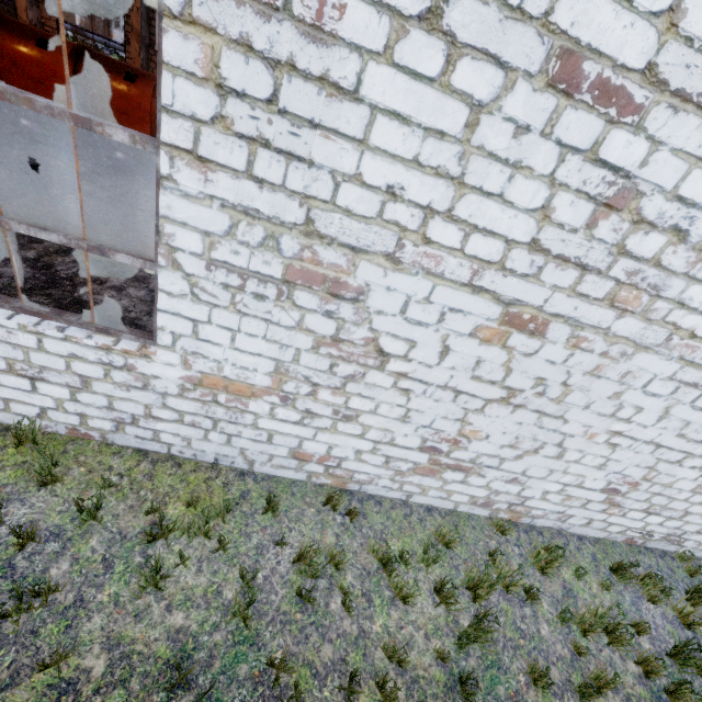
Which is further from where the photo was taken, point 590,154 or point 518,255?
point 518,255

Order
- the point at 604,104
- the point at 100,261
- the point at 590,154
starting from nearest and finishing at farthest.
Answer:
1. the point at 604,104
2. the point at 590,154
3. the point at 100,261

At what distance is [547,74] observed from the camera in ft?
7.98

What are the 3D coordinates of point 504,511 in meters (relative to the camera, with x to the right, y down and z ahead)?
(2.56, 2.69, 5.88)

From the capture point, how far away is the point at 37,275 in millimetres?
6262

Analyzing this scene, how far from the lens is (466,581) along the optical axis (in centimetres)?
486

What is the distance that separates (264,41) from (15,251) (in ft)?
23.2

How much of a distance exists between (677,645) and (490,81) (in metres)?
7.77

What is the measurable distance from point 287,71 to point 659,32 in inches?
97.3

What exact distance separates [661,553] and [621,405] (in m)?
4.66

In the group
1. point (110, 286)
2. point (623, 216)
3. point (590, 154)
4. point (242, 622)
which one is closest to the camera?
point (590, 154)

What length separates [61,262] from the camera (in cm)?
674

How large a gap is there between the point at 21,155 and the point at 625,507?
14115mm

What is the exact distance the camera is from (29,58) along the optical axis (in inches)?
510

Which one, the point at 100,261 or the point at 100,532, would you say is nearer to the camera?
the point at 100,532

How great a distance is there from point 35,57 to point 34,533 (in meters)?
17.9

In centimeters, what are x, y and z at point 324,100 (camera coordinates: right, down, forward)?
(-19, -180, 252)

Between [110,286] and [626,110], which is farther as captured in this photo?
[110,286]

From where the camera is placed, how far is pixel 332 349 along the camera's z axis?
3850mm

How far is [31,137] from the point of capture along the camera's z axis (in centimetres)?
1070

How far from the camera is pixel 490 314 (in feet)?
11.8

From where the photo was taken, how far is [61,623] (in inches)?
131

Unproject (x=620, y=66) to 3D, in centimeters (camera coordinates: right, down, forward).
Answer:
(185, -195, 241)
